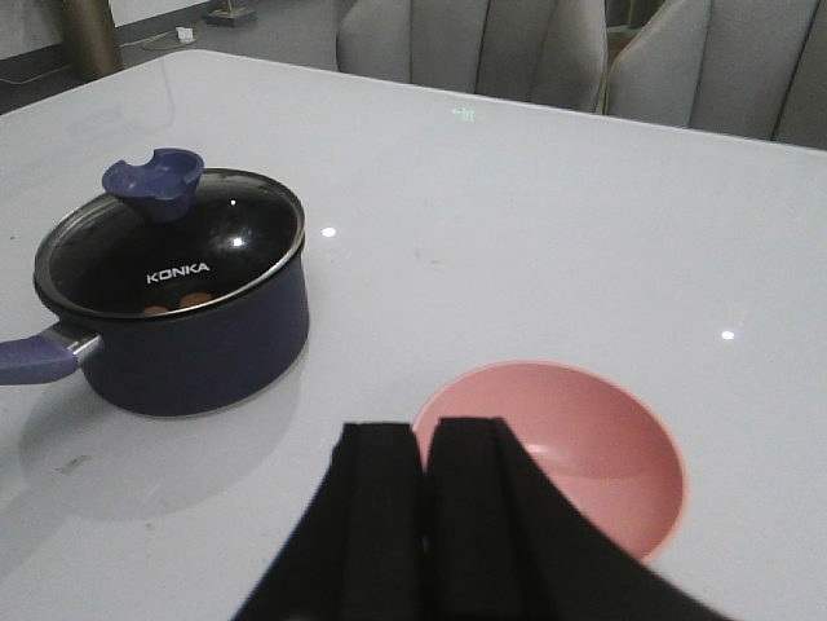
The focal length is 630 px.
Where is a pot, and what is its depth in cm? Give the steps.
Position in the image: (171, 278)
Opposite edges: (138, 412), (192, 152)
Size in the image = √((192 - 138)² + (412 - 152)²) = 266 px
Actual size ≈ 17.1 cm
Depth = focal length · actual size / size in the image = 630 · 17.1 / 266 = 40.5 cm
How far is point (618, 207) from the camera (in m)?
0.631
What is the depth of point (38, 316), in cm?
51.5
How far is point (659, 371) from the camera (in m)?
0.446
